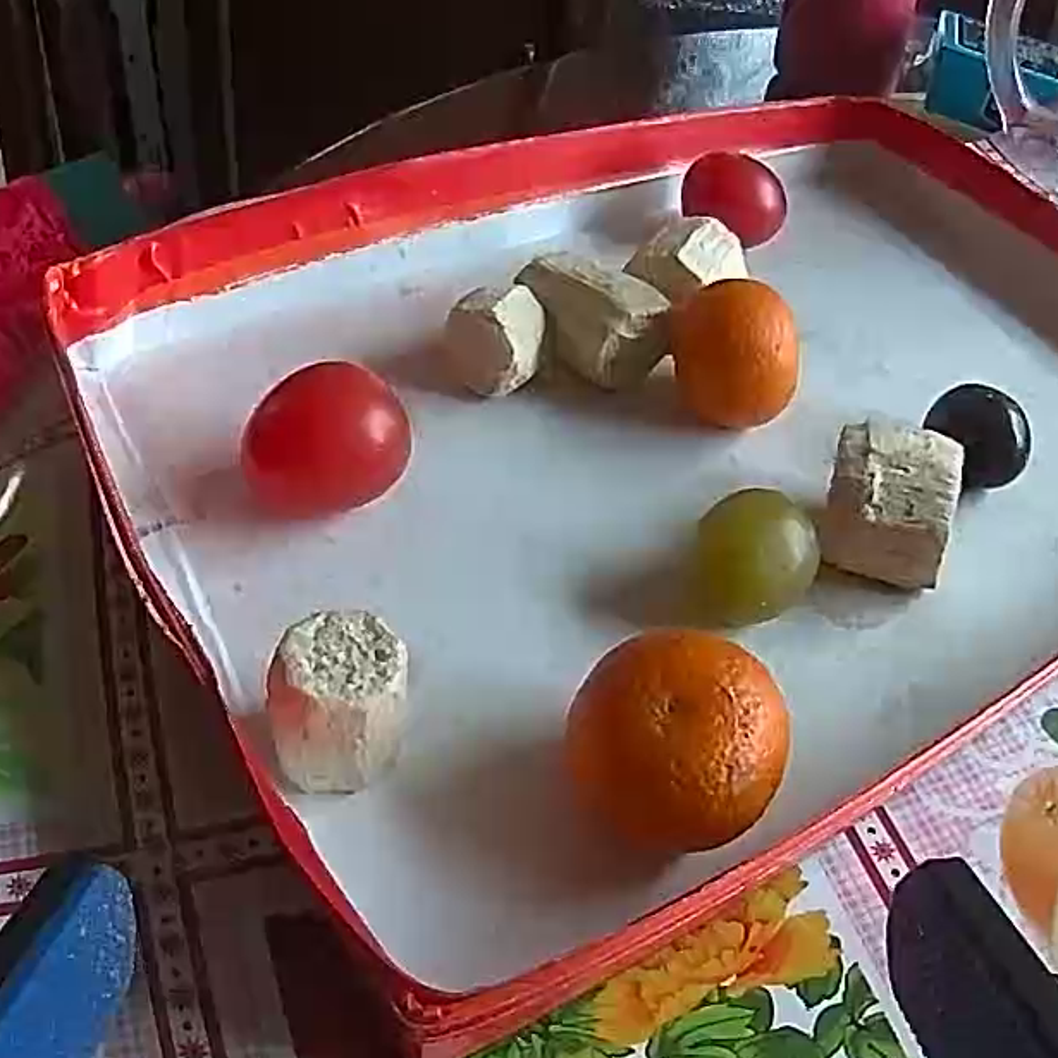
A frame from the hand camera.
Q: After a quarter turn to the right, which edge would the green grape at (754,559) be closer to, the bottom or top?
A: Bottom
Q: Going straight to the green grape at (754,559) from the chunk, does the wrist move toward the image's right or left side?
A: Right
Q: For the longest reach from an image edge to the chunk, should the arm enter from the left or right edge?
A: Right
